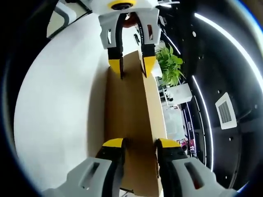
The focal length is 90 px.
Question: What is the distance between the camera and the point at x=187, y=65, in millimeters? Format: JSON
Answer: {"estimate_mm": 3788}

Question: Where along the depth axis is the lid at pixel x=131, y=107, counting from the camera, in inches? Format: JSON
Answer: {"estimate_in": 5}

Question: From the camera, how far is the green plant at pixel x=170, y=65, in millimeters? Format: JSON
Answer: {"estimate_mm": 649}

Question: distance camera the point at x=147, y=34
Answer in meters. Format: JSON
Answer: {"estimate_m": 0.12}

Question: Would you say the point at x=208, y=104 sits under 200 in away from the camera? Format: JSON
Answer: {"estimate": true}

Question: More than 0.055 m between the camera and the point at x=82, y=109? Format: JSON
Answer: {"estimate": true}

